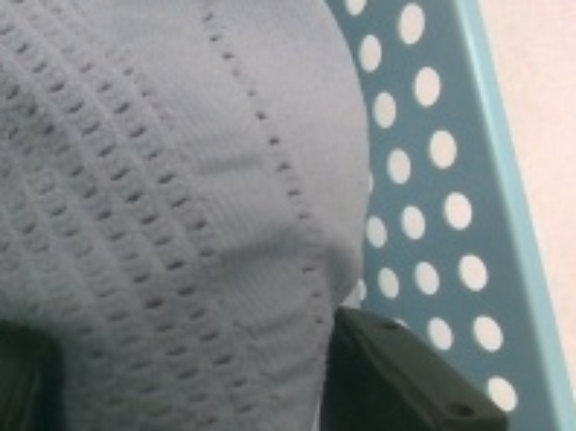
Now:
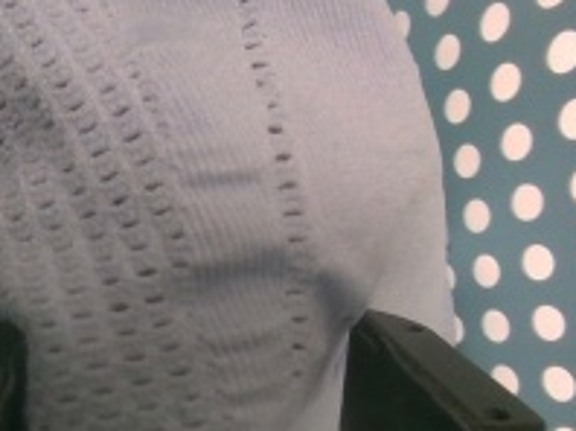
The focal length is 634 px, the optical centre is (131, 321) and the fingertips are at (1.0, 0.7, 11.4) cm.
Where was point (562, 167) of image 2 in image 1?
[427, 170]
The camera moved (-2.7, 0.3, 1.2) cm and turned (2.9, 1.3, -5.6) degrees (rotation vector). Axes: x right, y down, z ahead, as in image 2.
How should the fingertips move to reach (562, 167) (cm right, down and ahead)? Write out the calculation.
In image 1: (427, 170)
Lens distortion: small
Corrected for the turn = (427, 170) rotated by (-2.9, -1.3, 5.6) degrees = (418, 233)
Shift in x = 418 − 562 = -144 px
Pixels from centre = 418 − 131 = 287 px
Depth = (focal length × move right − pixels from centre × move ahead) ÷ shift = (634 × (-2.7) − 287 × 1.2) ÷ (-144) = (-1711.8 − 344.4) ÷ (-144) = -2056.2 ÷ (-144) = 14.3 cm
Right of the camera ≈ 9.9 cm
Down from the camera ≈ -3.5 cm
Offset = (right, down, depth) − fingertips = (9.9, -3.5, 14.3) − (1.0, 0.7, 11.4) = (8.9, -4.2, 2.9) cm
Between the fingers? no
